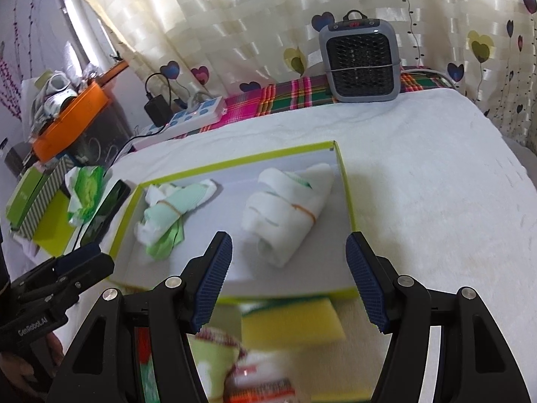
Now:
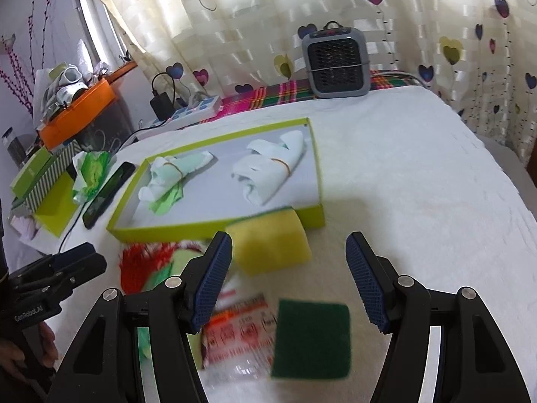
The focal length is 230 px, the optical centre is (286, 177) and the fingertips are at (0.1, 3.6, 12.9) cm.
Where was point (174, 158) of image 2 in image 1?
[171, 187]
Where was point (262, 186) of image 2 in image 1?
[282, 247]
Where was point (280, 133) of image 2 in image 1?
[300, 160]
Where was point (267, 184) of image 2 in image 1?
[288, 243]
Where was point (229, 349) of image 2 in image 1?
out of view
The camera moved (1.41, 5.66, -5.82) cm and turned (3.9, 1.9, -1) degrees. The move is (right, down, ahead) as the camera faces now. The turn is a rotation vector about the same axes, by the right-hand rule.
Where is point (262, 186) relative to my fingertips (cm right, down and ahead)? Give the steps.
Match in image 1: (282, 247)
Lens distortion: small
With the camera's turn undone = (282, 247) rotated by (-3.9, -1.9, 1) degrees = (273, 264)
Disparity in y = 264 - 186 = 78 px
Pixels from centre = 264 - 177 = 87 px
Depth = (focal length × move down - pixels from centre × move ahead) / disparity = (230 × 5.66 - 87 × (-5.82)) / 78 = (1301.8 - (-506.34)) / 78 = 1808.14 / 78 = 23.2 cm
Right of the camera = (x - centre x) × depth / focal length = (262 - 286) × 23.2 / 230 = -2.4 cm
Down from the camera = (y - centre y) × depth / focal length = (186 - 177) × 23.2 / 230 = 0.9 cm
Offset = (right, down, depth) - fingertips = (-2.4, 0.9, 23.2) - (0.1, 3.6, 12.9) = (-2.5, -2.7, 10.3) cm
Between the fingers? no
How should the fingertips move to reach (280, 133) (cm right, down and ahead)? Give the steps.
Match in image 1: (300, 160)
Lens distortion: small
With the camera's turn undone = (300, 160) rotated by (-3.9, -1.9, 1) degrees = (292, 176)
Disparity in y = 176 - 133 = 43 px
Pixels from centre = 176 - 177 = -1 px
Depth = (focal length × move down - pixels from centre × move ahead) / disparity = (230 × 5.66 - (-1) × (-5.82)) / 43 = (1301.8 - 5.82) / 43 = 1295.98 / 43 = 30.1 cm
Right of the camera ≈ -0.9 cm
Down from the camera ≈ -5.9 cm
Offset = (right, down, depth) - fingertips = (-0.9, -5.9, 30.1) - (0.1, 3.6, 12.9) = (-1.0, -9.5, 17.2) cm
Between the fingers? no
